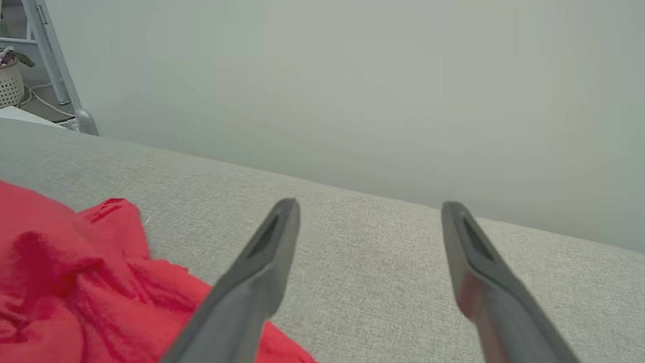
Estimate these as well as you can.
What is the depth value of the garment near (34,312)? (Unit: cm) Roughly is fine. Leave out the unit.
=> 23
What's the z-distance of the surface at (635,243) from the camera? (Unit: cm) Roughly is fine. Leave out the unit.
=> 51
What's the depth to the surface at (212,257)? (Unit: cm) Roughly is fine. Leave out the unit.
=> 32
